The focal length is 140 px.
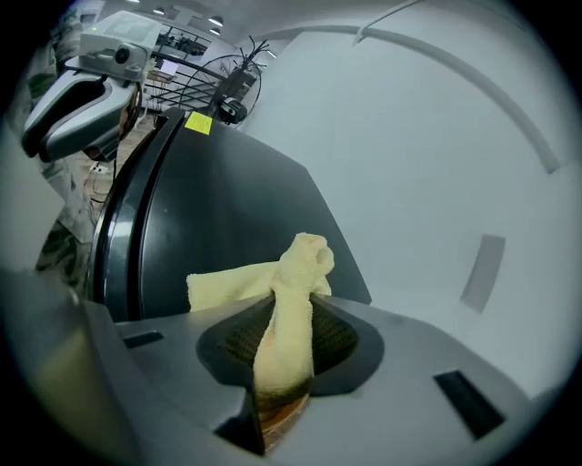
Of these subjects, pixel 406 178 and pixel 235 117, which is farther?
pixel 235 117

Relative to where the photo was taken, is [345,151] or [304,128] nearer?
[345,151]

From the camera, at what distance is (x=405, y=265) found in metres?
0.41

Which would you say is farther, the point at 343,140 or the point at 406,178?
the point at 343,140

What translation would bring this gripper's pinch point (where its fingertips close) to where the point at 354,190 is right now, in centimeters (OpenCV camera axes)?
(27.4, -21.7, 44.7)

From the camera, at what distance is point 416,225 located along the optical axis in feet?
1.30

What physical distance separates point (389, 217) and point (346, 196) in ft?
0.66

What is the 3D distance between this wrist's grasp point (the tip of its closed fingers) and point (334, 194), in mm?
583

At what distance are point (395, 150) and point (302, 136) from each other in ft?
1.69

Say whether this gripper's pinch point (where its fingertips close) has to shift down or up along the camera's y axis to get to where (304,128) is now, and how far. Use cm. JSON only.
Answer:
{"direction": "up", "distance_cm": 65.0}

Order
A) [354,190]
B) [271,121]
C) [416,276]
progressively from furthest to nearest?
1. [271,121]
2. [354,190]
3. [416,276]

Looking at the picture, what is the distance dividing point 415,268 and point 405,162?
40.0 cm

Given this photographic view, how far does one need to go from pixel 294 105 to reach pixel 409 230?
102.5cm

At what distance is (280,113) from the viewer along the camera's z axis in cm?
84.6

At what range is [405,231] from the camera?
0.42 meters

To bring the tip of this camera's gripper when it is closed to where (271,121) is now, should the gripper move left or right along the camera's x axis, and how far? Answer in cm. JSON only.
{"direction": "left", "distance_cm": 15.7}

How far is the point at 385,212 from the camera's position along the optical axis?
1.551ft

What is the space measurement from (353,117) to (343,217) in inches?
19.56

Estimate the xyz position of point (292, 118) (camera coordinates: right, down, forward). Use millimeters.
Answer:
(-1, -734, 775)

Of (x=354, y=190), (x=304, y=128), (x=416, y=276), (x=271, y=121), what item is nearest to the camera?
(x=416, y=276)

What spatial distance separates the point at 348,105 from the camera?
0.53 metres

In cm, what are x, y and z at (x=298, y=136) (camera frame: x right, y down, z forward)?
(3.8, -55.3, 74.0)

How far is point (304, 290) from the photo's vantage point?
100 millimetres

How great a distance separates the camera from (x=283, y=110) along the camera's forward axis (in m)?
0.83

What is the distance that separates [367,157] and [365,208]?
229 millimetres

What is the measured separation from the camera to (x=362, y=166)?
1.731 feet

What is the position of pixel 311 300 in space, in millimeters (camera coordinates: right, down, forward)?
(14, 55, 97)
